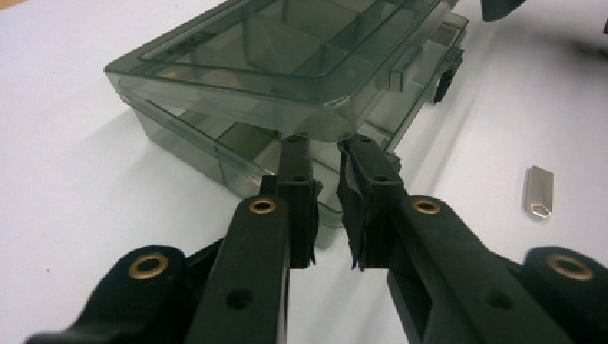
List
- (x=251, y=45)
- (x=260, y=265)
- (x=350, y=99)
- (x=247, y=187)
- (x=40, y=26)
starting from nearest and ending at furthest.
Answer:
(x=260, y=265)
(x=350, y=99)
(x=247, y=187)
(x=251, y=45)
(x=40, y=26)

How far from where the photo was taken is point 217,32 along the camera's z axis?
0.19 m

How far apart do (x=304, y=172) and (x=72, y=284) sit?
124mm

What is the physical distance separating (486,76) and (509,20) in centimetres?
11.7

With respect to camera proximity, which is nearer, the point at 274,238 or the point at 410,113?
the point at 274,238

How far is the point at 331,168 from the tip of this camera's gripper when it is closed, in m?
0.07

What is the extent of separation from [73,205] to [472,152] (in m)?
0.23

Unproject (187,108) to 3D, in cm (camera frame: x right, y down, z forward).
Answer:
(-5.0, -2.8, 13.4)

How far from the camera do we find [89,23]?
0.827 feet

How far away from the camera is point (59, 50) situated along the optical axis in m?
0.23

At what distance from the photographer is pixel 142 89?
0.14 m

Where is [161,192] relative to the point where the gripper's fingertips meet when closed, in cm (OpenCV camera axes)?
(-8.1, 1.6, 5.8)

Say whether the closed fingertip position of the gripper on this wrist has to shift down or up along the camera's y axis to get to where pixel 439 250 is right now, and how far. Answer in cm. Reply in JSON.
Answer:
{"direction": "down", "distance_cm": 2.0}

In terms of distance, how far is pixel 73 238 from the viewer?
0.15 m

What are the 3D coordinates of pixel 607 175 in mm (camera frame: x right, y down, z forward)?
(195, 2, 199)

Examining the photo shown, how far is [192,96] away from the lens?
0.420 feet

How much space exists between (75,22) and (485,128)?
32.8cm

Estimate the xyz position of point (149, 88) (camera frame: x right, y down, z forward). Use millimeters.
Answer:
(-69, -38, 138)

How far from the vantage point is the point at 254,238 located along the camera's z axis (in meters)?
0.07

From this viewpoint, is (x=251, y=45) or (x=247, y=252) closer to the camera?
(x=247, y=252)

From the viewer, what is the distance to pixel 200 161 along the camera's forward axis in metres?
0.17

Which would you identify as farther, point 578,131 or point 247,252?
point 578,131

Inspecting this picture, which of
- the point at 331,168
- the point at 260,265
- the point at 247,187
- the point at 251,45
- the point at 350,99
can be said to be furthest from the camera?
the point at 251,45

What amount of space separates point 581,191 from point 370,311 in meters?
0.16

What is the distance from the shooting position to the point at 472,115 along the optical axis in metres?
0.22

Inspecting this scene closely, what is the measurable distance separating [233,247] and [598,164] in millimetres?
253

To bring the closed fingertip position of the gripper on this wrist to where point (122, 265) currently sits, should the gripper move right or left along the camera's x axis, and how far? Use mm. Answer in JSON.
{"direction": "left", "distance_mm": 40}
